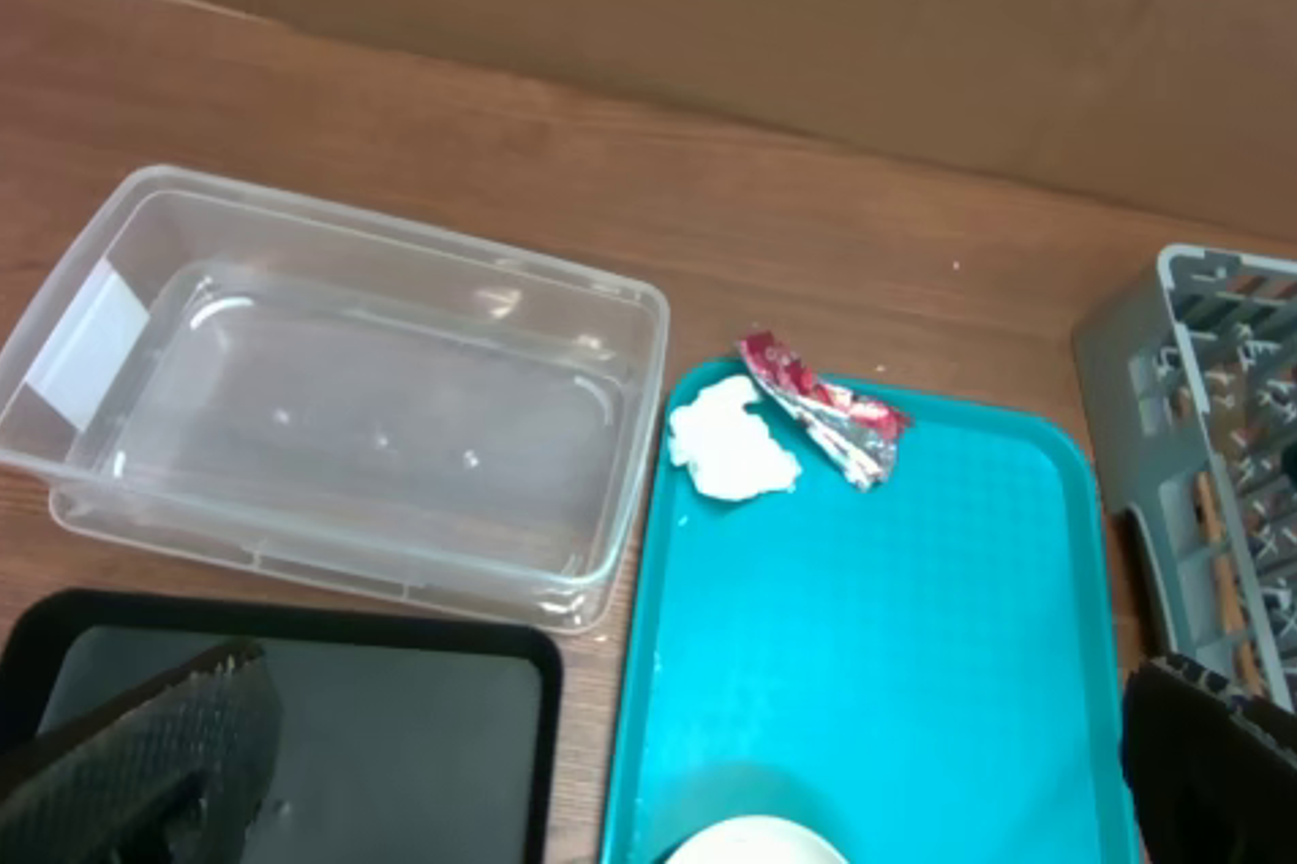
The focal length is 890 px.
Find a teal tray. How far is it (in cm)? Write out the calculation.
Pixel: (876, 690)
Endpoints: (633, 622), (1110, 622)
Apparent size = 1110 - 633 = 477 px
Physical size ~ 30.9 cm
Depth = focal length * physical size / apparent size = 890 * 30.9 / 477 = 57.7 cm
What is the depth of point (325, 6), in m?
0.695
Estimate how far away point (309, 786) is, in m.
0.451
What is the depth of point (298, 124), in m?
0.656
